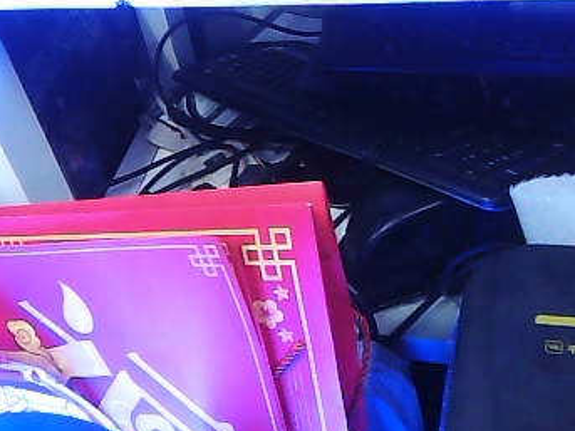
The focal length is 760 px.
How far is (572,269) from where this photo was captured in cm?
45.1

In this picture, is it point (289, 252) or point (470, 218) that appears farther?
point (470, 218)

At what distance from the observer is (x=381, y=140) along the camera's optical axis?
0.713 m

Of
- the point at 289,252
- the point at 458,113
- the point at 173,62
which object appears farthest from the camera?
the point at 173,62

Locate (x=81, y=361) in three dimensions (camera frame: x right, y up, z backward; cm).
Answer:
(-14.8, -10.5, -54.0)

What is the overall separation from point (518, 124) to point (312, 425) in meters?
0.353

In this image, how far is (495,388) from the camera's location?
400mm

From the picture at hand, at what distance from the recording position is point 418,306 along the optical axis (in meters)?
0.653

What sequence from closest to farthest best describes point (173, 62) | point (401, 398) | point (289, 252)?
point (289, 252), point (401, 398), point (173, 62)

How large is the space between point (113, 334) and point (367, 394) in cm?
18.9

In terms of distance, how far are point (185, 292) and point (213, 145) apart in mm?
386

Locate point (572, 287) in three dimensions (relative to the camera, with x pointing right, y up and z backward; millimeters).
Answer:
(161, -41, -441)

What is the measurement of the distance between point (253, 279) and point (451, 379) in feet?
0.420

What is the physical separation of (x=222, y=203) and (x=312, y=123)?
0.319 metres

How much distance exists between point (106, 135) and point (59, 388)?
0.380 metres

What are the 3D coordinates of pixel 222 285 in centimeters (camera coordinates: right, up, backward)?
(-4.0, -4.3, -46.3)

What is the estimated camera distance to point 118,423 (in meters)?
0.552

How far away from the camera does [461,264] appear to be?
24.58 inches

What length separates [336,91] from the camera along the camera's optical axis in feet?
2.569

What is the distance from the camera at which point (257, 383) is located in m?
0.485

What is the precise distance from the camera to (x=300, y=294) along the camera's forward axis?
1.504 ft

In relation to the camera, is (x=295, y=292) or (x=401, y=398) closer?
(x=295, y=292)
